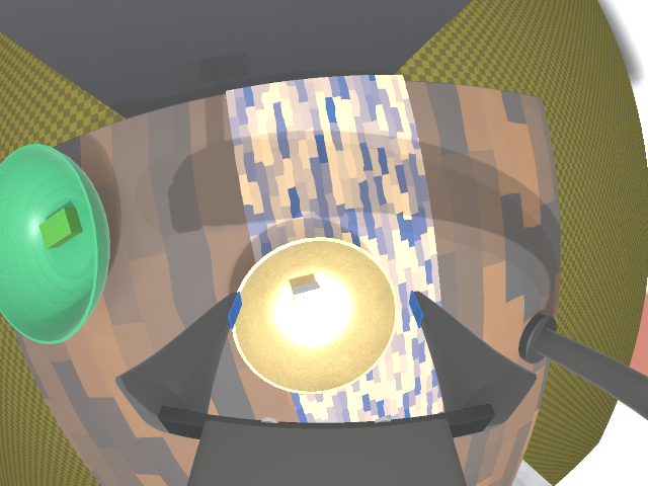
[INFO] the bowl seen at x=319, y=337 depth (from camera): 30.6 centimetres
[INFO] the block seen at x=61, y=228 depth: 21.6 centimetres
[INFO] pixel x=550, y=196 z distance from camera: 36.6 centimetres
